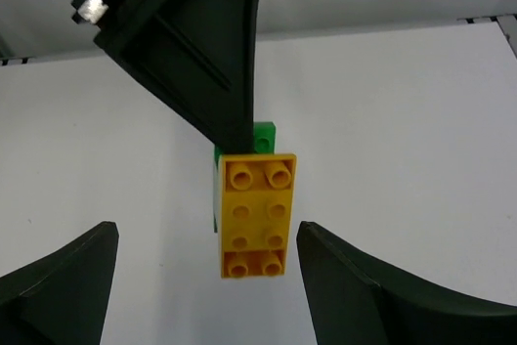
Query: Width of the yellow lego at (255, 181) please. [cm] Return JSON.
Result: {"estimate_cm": 3.2}
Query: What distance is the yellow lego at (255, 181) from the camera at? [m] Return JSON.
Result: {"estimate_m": 0.162}
